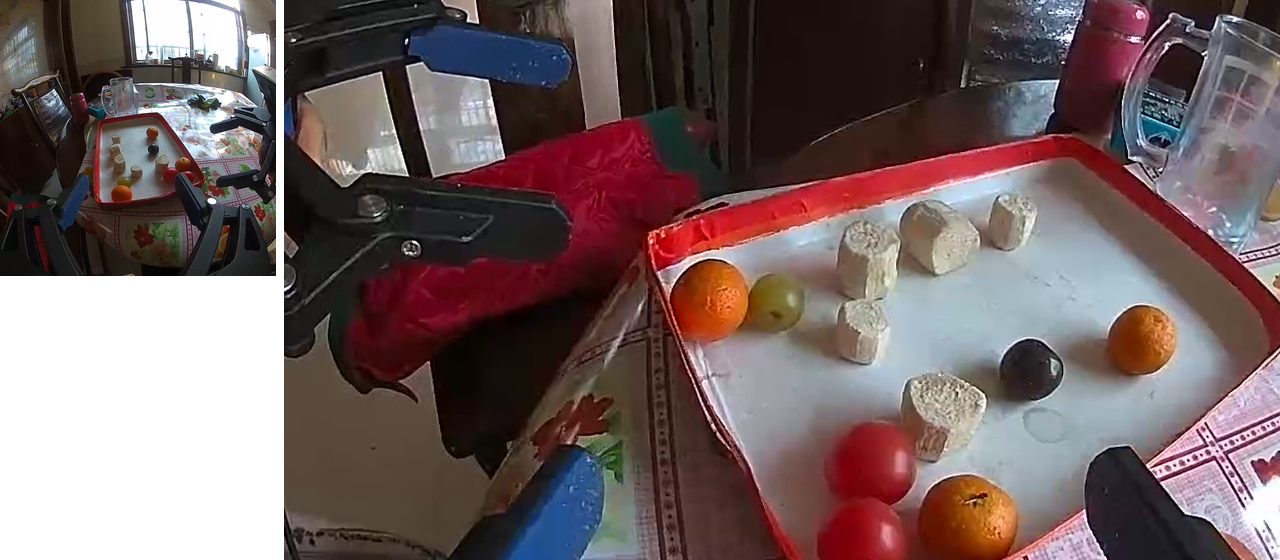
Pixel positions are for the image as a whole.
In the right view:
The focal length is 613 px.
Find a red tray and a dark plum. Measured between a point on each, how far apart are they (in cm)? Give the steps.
Red tray: pixel (1090, 231), depth ≈ 36.0 cm
Dark plum: pixel (1031, 369), depth ≈ 25.2 cm
Offset across the image ≈ 10.1 cm
Depth offset = 36.0 - 25.2 = 10.8 cm
Straight-line distance = √(offset across the image² + depth offset²) = √(10.1² + 10.8²) = 14.8 cm
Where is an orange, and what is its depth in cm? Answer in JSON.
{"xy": [967, 518], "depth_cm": 18.8}
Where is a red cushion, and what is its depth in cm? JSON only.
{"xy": [613, 181], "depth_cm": 68.8}
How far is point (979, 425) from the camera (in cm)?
25.1
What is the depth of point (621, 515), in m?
0.205
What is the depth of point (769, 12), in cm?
119.7
